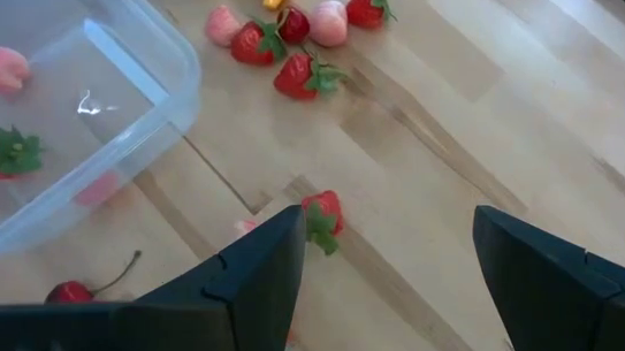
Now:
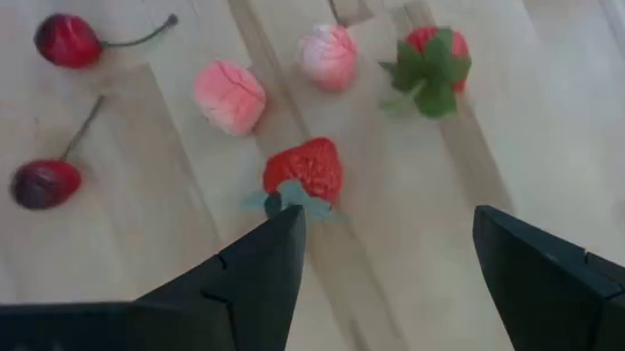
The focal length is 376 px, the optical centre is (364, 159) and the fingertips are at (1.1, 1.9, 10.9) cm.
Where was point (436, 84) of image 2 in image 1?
[323, 233]
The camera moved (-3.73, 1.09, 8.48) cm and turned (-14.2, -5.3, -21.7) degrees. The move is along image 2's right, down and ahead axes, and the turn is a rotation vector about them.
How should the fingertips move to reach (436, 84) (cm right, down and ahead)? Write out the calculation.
Match in image 1: (323, 233)
Lens distortion: small
With the camera's turn undone = (323, 233) rotated by (14.2, 5.3, 21.7) degrees = (351, 127)
Shift in x = 351 - 436 = -85 px
Pixels from centre = 351 - 364 = -13 px
Depth = (focal length · move right - pixels from centre · move ahead) / shift = (376 · (-3.73) - (-13) · 8.48) / (-85) = (-1402.48 - (-110.24)) / (-85) = -1292.24 / (-85) = 15.2 cm
Right of the camera = (x - centre x) · depth / focal length = (436 - 364) · 15.2 / 376 = 2.9 cm
Down from the camera = (y - centre y) · depth / focal length = (84 - 159) · 15.2 / 376 = -3.0 cm
Offset = (right, down, depth) - fingertips = (2.9, -3.0, 15.2) - (1.1, 1.9, 10.9) = (1.8, -4.9, 4.3) cm
Would closing now pinch that exact spot? no
